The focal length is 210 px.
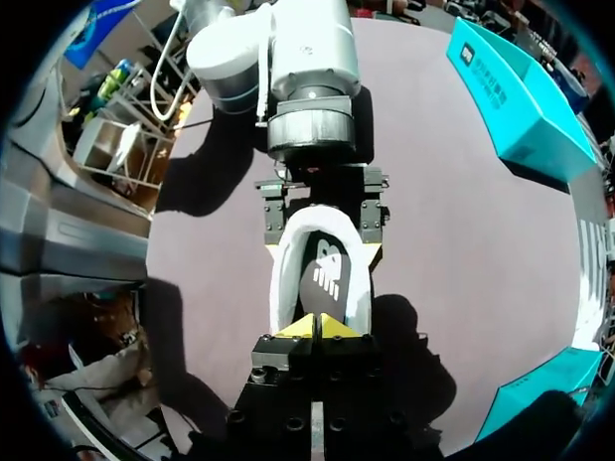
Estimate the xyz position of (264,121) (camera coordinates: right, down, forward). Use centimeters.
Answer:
(-4.8, -12.1, 20.8)

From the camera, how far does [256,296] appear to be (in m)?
0.261

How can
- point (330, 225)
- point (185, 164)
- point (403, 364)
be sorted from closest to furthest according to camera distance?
point (330, 225) → point (403, 364) → point (185, 164)

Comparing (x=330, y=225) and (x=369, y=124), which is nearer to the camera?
(x=330, y=225)

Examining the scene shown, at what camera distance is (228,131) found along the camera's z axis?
33.6 cm

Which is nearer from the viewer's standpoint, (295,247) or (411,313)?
(295,247)

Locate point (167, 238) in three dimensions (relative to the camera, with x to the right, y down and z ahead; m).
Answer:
(-0.246, 0.012, 0.308)

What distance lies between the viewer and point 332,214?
0.159 m

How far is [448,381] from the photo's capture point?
187 millimetres

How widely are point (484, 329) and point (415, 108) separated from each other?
376mm

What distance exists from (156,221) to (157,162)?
1594mm

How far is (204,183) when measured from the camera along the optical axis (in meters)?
0.317

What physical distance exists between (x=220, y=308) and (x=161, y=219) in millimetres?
206

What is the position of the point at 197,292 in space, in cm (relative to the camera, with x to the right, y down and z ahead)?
(-16.8, 9.2, 27.6)

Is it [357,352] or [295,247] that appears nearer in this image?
[357,352]

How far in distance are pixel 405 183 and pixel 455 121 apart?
0.612 ft

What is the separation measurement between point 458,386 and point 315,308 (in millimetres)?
259

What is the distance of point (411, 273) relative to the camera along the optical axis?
0.772ft

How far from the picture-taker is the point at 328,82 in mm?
164

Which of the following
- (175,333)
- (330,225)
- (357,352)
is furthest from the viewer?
(175,333)

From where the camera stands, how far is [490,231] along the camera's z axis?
22.4 cm

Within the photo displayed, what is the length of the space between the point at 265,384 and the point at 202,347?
272 millimetres

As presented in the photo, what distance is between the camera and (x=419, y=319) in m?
0.220
